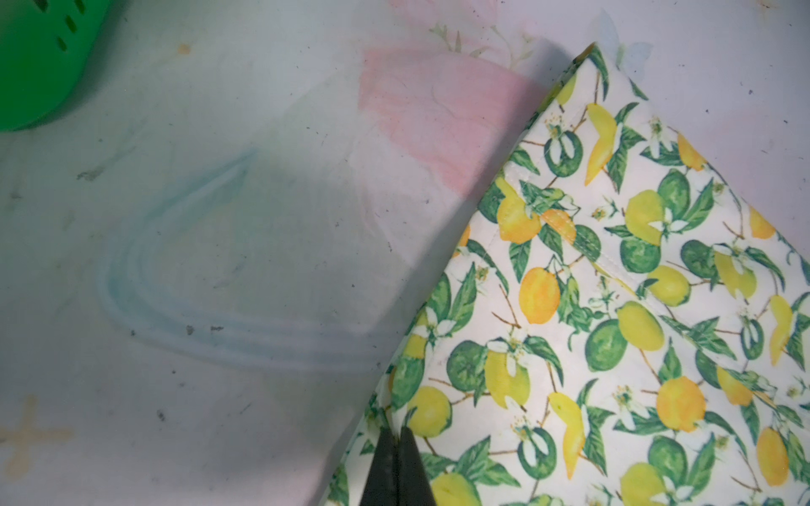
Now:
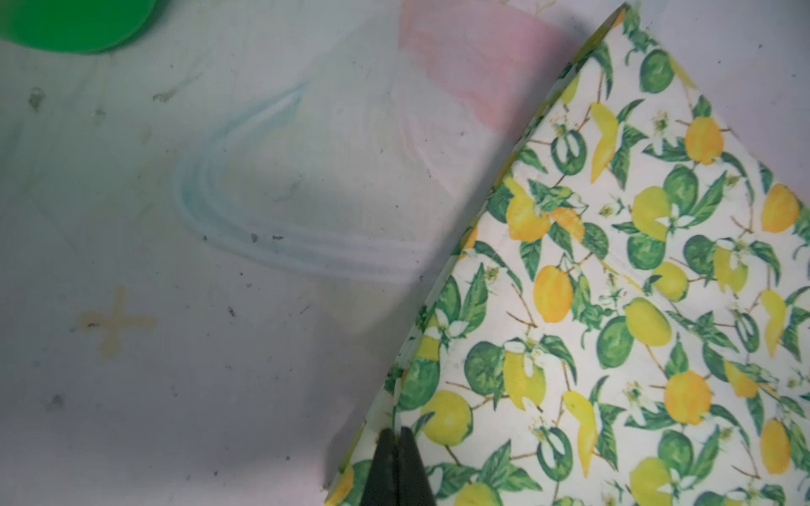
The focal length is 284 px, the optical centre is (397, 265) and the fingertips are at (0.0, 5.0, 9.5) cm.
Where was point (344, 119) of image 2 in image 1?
[295, 191]
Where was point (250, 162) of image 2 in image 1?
[187, 244]
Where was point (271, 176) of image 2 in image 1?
[210, 259]
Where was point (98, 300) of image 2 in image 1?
[6, 413]
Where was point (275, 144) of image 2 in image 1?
[216, 222]
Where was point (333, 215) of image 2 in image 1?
[281, 299]
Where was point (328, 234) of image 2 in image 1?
[274, 321]
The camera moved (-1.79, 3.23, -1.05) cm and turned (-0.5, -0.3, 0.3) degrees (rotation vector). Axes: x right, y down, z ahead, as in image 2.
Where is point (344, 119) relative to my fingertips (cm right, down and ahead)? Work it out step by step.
In image 1: (295, 191)
Lens distortion: small
With the camera's turn undone = (295, 191) rotated by (0.5, 0.3, -0.3) degrees = (296, 189)
Shift in y = 189 - 119 = 70 px
Pixels from centre = 189 - 265 = -76 px
Depth = (focal length · move down - pixels from centre · move ahead) / shift = (284 · 3.23 - (-76) · (-1.05)) / 70 = (917.32 - 79.8) / 70 = 837.52 / 70 = 12.0 cm
Right of the camera ≈ -2.3 cm
Down from the camera ≈ -5.8 cm
From the fingertips = (right, down, depth) - fingertips = (-2.3, -5.8, 12.0) - (0.0, 5.0, 9.5) = (-2.3, -10.8, 2.5) cm
Between the fingers? no
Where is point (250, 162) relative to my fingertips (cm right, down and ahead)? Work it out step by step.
In image 1: (187, 244)
Lens distortion: small
With the camera's turn undone = (187, 244) rotated by (0.5, 0.3, -0.3) degrees = (189, 243)
Shift in y = 243 - 162 = 81 px
Pixels from centre = 243 - 265 = -22 px
Depth = (focal length · move down - pixels from centre · move ahead) / shift = (284 · 3.23 - (-22) · (-1.05)) / 81 = (917.32 - 23.1) / 81 = 894.22 / 81 = 11.0 cm
Right of the camera ≈ -5.7 cm
Down from the camera ≈ -3.8 cm
From the fingertips = (right, down, depth) - fingertips = (-5.7, -3.8, 11.0) - (0.0, 5.0, 9.5) = (-5.7, -8.8, 1.5) cm
Between the fingers? no
